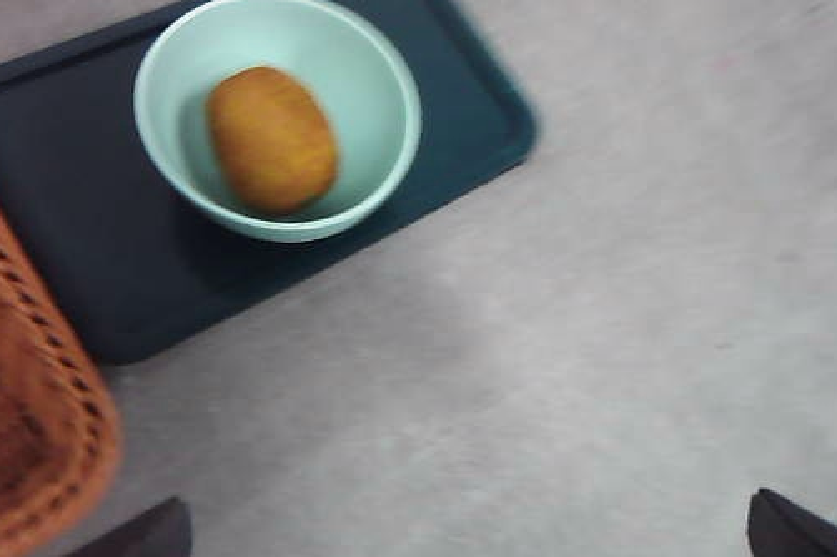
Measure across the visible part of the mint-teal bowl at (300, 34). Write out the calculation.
Real size ≈ 12.6 cm
Edges: (183, 15), (377, 209)
Size in the image = sqrt((377 - 183)^2 + (209 - 15)^2) = 274 px
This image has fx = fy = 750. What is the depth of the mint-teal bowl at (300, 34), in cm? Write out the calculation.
Depth = focal length * real size / size in the image = 750 * 12.6 / 274 = 34.5 cm
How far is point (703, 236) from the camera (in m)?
0.440
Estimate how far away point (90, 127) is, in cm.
37.9
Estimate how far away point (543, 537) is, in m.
0.365
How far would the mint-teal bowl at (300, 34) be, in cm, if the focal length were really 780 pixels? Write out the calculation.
Depth = focal length * real size / size in the image = 780 * 12.6 / 274 = 35.9 cm
